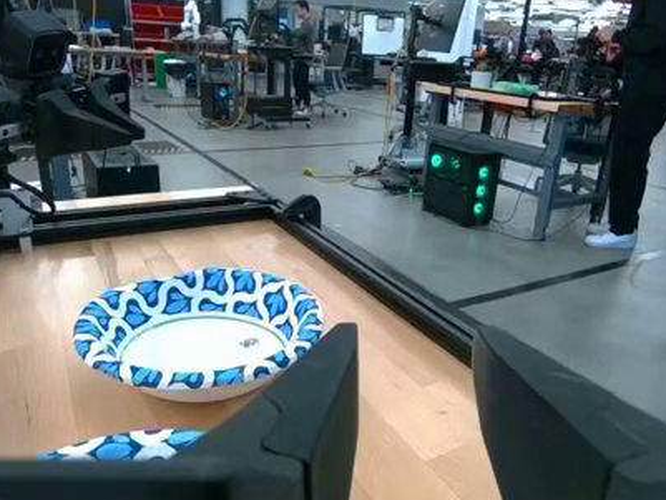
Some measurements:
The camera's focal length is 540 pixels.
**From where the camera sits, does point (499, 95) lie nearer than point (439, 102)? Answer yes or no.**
yes

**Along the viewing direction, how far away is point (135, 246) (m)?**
It's about 0.66 metres away.

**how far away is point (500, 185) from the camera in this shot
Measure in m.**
Somewhere near 3.82 metres.

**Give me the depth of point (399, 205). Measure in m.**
It's about 3.75 metres away.

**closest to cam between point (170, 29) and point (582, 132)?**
Point (582, 132).

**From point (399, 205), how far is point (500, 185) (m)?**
Best guess: 0.76 metres.

